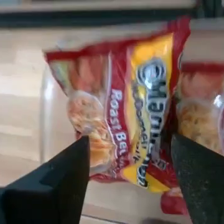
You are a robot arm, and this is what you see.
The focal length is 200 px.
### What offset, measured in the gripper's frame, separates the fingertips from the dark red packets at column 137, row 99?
Right 0.9 centimeters, up 1.2 centimeters and forward 4.9 centimeters

